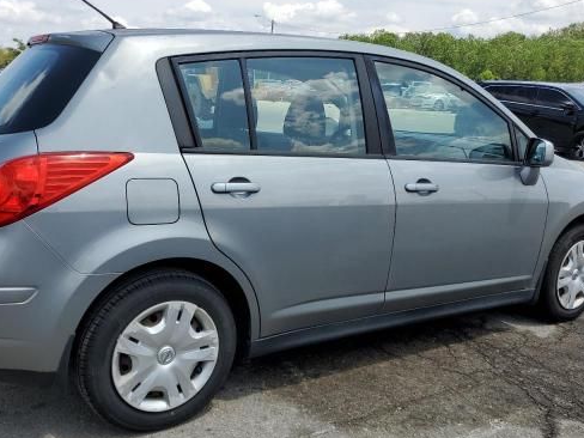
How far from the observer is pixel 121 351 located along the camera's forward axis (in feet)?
8.84

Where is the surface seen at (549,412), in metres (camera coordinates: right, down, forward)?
(1.21, 0.91, 3.28)

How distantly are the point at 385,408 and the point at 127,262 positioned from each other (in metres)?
1.42

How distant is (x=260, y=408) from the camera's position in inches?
124

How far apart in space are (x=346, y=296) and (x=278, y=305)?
404mm

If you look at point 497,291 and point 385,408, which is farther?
point 497,291

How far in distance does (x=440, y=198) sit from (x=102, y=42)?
6.01 feet

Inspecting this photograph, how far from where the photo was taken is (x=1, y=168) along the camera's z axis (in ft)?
8.23

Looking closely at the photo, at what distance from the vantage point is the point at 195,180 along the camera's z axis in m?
2.77

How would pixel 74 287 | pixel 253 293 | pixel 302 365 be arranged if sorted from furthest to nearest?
pixel 302 365 > pixel 253 293 > pixel 74 287

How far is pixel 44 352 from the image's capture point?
2.57 meters

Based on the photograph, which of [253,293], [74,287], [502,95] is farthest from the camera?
[502,95]

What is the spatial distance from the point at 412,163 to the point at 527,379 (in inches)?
50.7

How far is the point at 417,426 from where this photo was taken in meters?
3.06

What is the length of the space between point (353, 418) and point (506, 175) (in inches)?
65.6

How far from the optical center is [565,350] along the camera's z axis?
161 inches

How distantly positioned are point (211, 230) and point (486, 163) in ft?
5.82

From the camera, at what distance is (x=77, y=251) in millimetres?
2544

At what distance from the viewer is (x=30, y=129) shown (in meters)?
2.59

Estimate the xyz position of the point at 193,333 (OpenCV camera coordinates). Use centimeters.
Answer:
(-42, 48, 287)

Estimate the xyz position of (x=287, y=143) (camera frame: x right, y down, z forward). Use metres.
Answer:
(-0.02, -0.35, 3.12)

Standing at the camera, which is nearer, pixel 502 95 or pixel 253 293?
pixel 253 293
